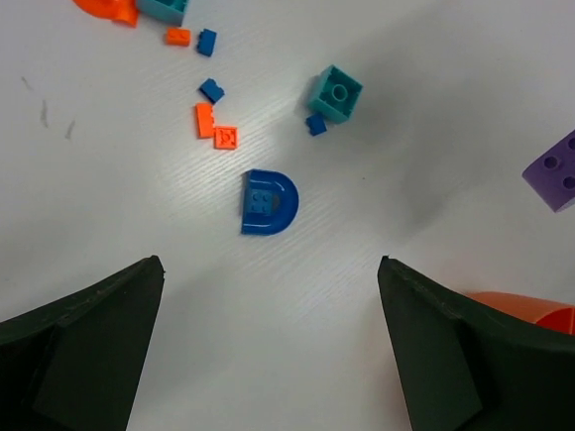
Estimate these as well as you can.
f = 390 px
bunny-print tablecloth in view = No
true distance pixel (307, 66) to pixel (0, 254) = 25.4 centimeters
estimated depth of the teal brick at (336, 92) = 30.9 centimeters
